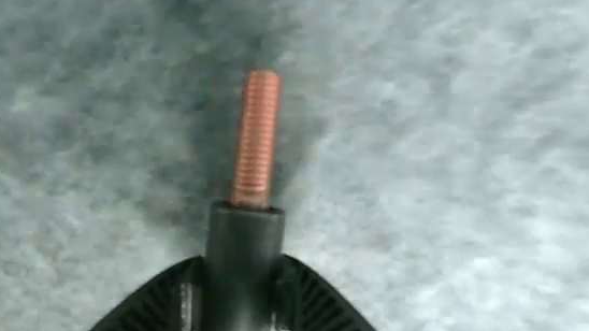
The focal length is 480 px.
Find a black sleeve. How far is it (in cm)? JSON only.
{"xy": [242, 245], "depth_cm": 11.5}
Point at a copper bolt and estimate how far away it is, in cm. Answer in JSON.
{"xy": [258, 137], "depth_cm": 12.0}
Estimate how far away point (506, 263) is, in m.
0.151
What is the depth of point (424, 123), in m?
0.140
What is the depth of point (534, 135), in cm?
14.0
